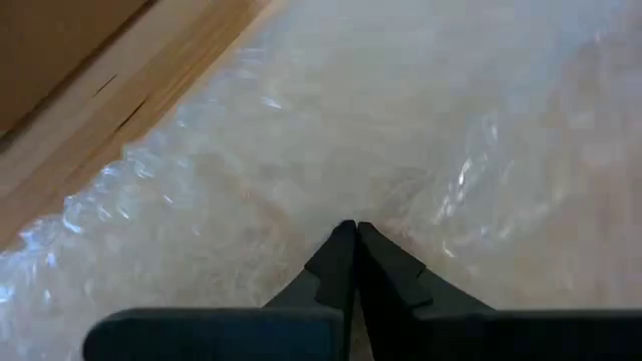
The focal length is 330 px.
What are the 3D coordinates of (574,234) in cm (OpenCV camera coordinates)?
(8.1, 1.6, 10.4)

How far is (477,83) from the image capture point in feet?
0.409

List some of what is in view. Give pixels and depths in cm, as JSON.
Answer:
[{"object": "wrap", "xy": [421, 131], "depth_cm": 11.8}]

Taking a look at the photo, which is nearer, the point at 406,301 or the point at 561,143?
the point at 406,301

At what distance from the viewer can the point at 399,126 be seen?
0.389 feet

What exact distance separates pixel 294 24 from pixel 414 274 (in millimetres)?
108

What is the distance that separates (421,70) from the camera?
0.412 feet

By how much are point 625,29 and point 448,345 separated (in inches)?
6.25

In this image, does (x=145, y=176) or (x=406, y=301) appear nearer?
(x=406, y=301)

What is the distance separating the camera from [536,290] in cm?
10.0

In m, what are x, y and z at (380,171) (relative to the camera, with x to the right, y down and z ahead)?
(0.020, -0.004, 0.114)

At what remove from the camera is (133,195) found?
0.110 meters

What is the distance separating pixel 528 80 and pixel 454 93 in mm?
30

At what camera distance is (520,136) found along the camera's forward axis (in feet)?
0.385

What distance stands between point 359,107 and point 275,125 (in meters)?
0.032

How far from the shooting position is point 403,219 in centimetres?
11.0

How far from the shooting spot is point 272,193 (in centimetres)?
11.2

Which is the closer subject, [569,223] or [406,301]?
[406,301]
